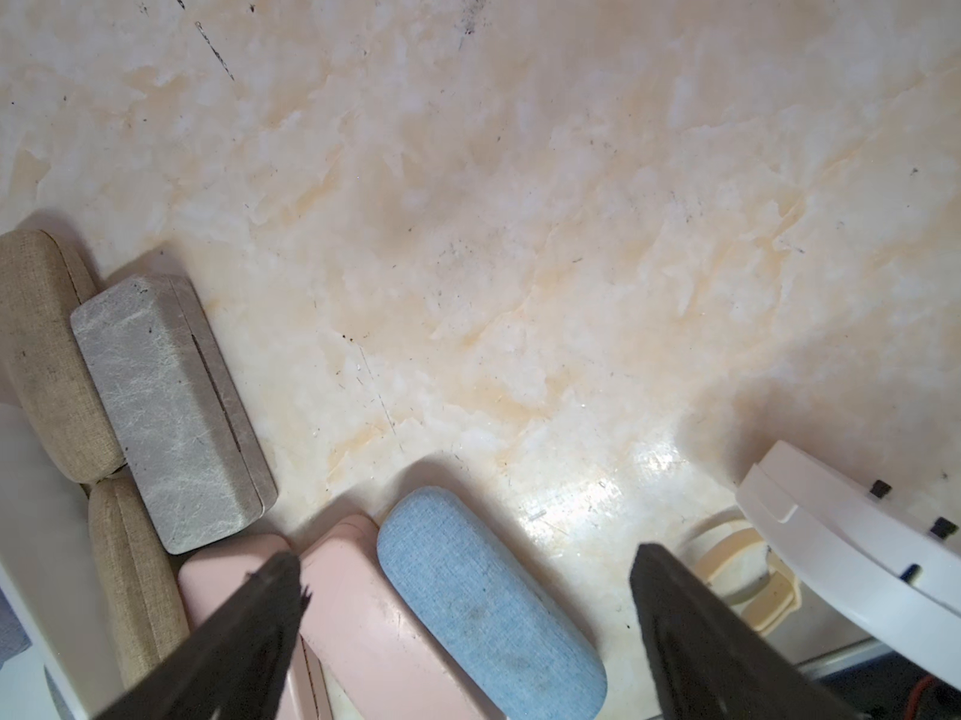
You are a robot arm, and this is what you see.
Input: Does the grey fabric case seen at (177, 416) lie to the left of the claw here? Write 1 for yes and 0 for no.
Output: 1
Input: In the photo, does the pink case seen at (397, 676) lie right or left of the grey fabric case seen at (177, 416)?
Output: right
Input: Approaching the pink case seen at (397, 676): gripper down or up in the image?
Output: down
